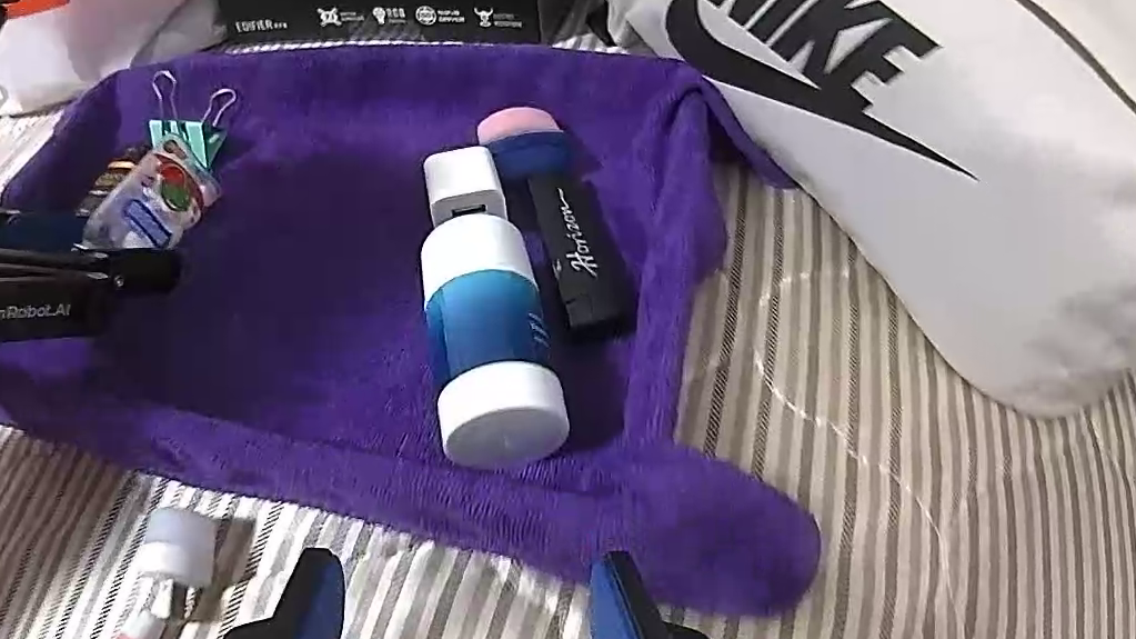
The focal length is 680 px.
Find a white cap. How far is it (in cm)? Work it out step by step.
Pixel: (505, 417)
Edges: (440, 427), (563, 402)
Span in pixels = √((563 − 440)² + (427 − 402)²) = 126 px
Physical span ≈ 3.4 cm
Depth = focal length × physical span / span in pixels = 680 × 3.4 / 126 = 18.3 cm
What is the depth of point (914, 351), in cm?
21.1
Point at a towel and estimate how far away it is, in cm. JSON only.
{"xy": [277, 377], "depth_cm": 23.8}
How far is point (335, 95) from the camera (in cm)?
31.1
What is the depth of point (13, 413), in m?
0.232
